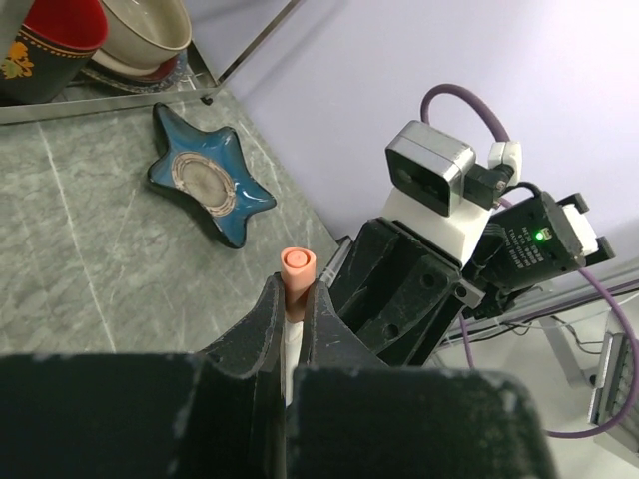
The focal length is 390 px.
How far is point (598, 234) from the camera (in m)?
0.68
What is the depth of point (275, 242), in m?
0.64
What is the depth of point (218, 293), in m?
0.50
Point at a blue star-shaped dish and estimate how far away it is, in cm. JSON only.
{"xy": [201, 172], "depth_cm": 56.1}
